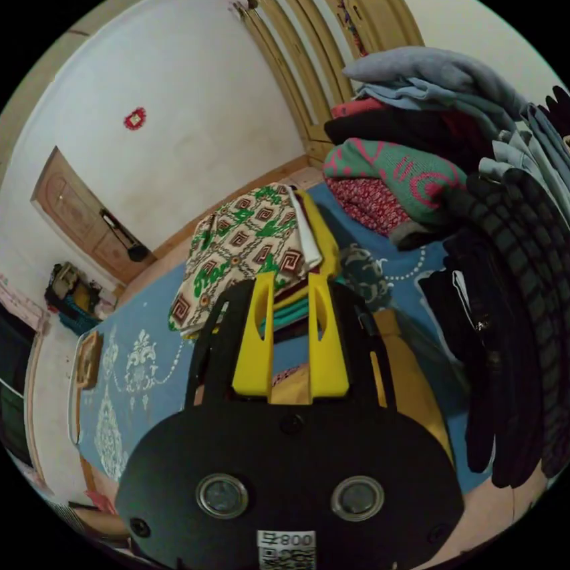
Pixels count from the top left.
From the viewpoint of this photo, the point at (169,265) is 245.5 cm away.
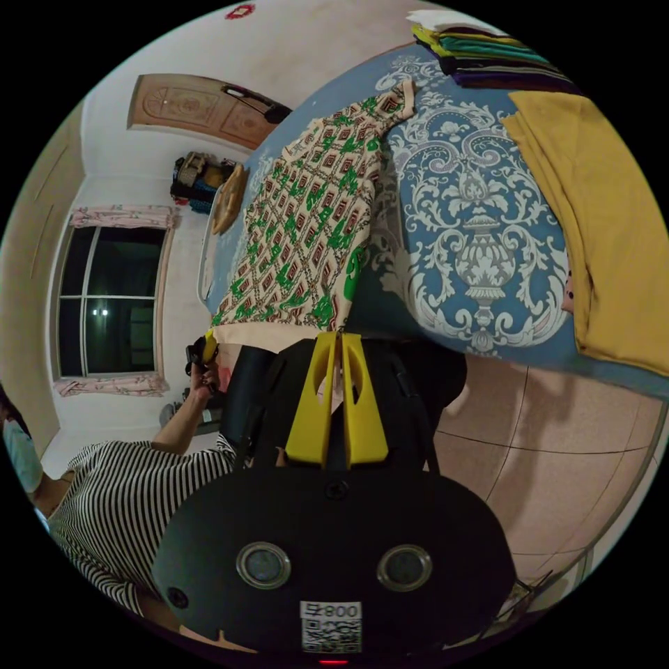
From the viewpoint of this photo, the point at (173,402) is 288.0 cm away.
